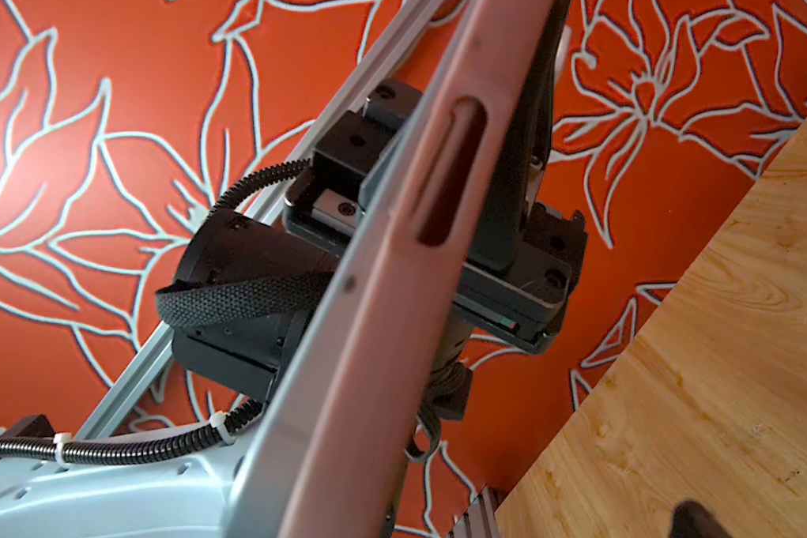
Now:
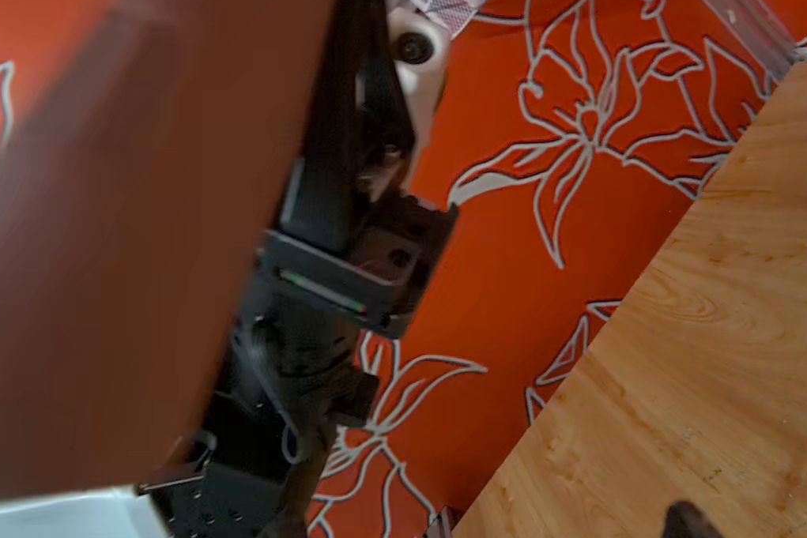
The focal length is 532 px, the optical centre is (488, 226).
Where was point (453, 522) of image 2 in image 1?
[495, 503]
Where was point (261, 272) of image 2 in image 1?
moved
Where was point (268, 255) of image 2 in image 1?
moved
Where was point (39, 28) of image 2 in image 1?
out of view
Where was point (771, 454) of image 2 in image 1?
out of view
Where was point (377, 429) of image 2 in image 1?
hidden
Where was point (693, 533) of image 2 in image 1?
on the gripper
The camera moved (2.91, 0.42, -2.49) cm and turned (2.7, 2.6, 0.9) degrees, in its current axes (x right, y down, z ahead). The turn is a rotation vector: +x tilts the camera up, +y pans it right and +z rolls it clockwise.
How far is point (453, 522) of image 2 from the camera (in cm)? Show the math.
Same point in image 1: (495, 503)
Lens distortion: small, but non-square pixels can throw off triangulation
Depth by eye ≈ 67.8 cm
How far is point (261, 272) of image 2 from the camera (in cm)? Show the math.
Same point in image 1: it moved, so can't triangulate
Depth by eye ≈ 17.3 cm
